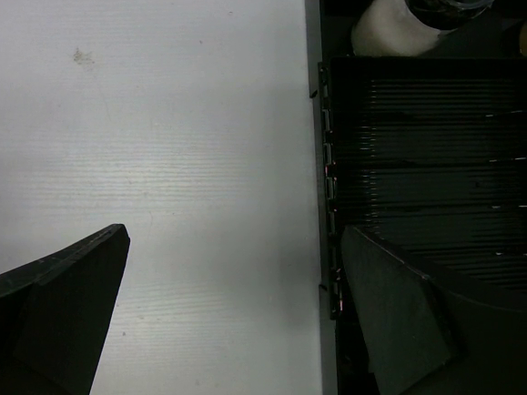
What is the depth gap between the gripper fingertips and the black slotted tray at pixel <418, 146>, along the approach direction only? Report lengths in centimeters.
roughly 16.3cm
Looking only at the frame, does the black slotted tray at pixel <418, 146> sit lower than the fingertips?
no
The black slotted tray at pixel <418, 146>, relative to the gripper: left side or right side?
right
